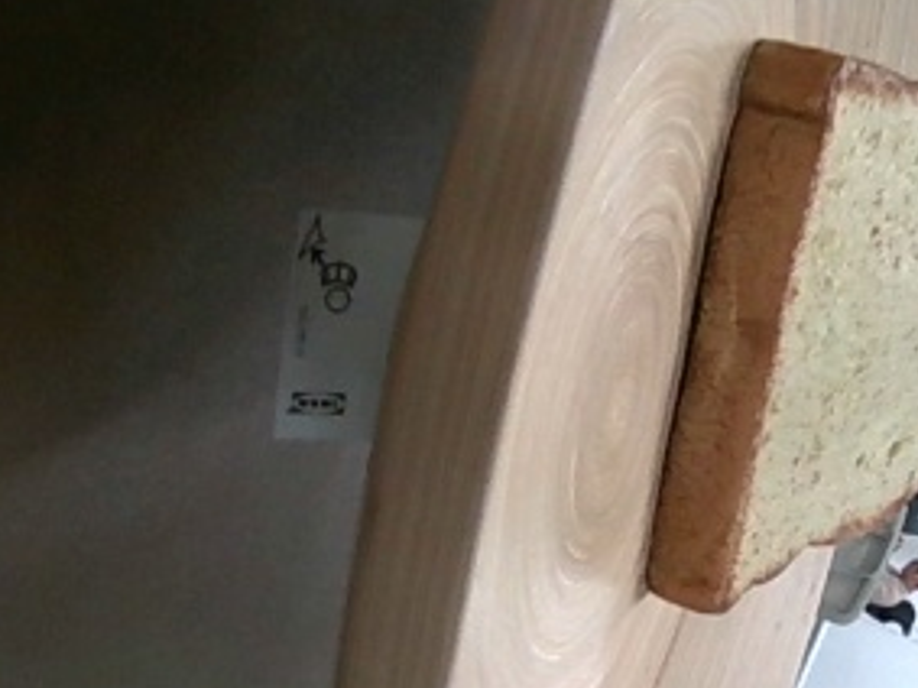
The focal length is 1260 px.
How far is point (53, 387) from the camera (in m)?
0.171
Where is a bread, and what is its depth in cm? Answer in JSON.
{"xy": [874, 202], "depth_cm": 18.5}
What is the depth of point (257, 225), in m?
0.202
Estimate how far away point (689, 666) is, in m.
0.241
